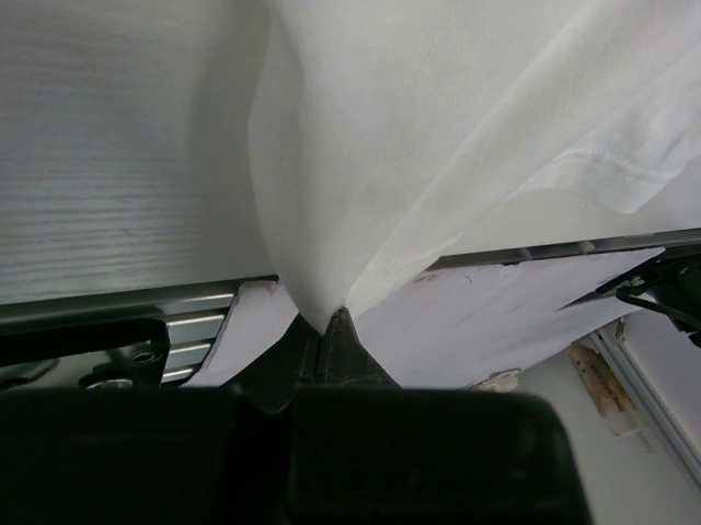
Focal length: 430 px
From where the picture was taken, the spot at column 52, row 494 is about 3.0 cm away.
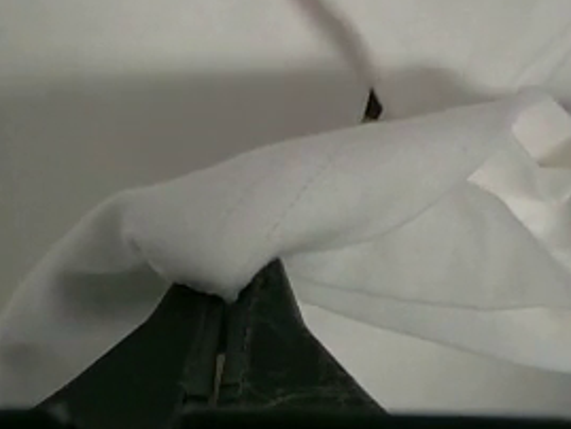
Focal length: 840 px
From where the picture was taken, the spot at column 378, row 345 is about 28.3 cm away.
